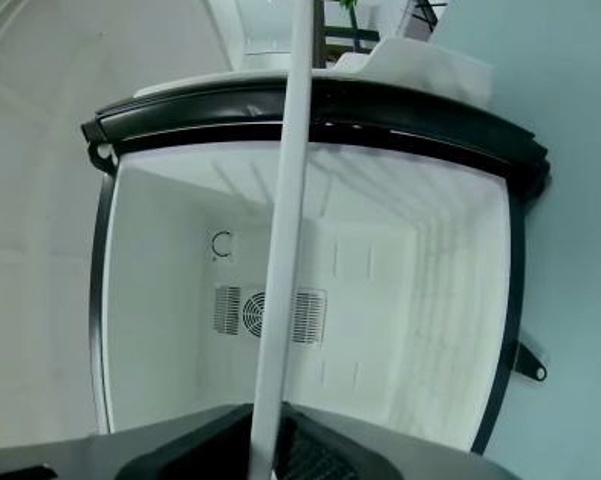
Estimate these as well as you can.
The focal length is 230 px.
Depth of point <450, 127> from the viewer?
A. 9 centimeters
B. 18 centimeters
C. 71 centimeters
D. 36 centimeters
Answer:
B.
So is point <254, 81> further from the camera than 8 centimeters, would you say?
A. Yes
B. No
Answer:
A.
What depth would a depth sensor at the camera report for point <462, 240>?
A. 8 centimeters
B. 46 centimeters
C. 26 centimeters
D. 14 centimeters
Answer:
C.
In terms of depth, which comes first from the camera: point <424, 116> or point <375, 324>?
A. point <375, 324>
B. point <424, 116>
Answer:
B.
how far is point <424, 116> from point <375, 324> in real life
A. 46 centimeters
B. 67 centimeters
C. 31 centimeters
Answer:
C.
